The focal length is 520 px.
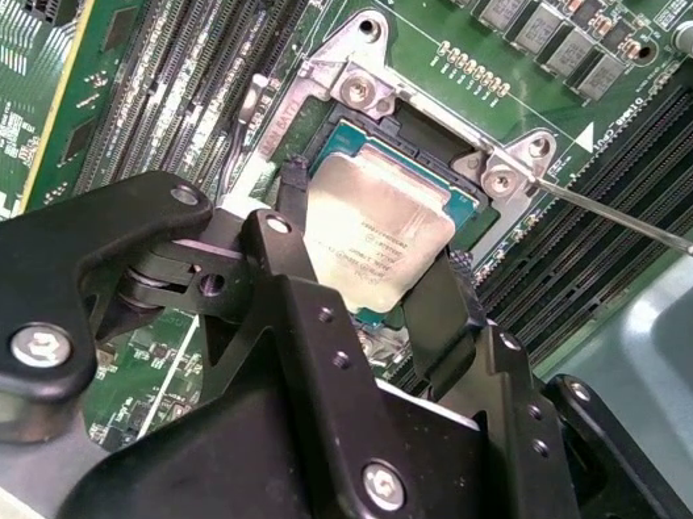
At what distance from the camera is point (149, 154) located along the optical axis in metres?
0.141

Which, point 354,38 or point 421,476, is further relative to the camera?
point 354,38

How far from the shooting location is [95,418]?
20.1cm

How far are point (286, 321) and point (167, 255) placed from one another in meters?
0.033

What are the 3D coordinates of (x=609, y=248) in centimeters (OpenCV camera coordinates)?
(7.9, -0.3, 16.0)

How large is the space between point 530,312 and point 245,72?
115mm

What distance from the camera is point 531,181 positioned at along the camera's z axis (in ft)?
0.475

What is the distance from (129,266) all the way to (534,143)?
0.109 m

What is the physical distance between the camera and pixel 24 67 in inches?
5.18

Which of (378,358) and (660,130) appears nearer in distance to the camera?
(660,130)

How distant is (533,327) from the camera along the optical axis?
0.176 m

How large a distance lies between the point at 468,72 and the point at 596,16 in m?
0.032

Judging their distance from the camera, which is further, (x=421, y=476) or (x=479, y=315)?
(x=479, y=315)

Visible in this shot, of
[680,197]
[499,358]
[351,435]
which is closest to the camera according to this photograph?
[351,435]

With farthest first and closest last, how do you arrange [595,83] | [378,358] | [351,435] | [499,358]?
[378,358] > [595,83] > [499,358] > [351,435]

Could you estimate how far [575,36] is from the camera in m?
0.124

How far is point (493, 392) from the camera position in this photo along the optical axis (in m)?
0.100

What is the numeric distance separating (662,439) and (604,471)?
0.198 ft

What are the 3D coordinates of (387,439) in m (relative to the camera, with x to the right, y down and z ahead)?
(0.005, 0.024, 0.068)

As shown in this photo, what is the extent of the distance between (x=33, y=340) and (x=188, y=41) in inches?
3.62

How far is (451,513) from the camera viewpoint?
0.236ft

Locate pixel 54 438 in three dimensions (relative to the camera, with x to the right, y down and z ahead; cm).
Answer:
(-3.6, 2.2, 6.1)

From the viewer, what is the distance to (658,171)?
0.147 meters
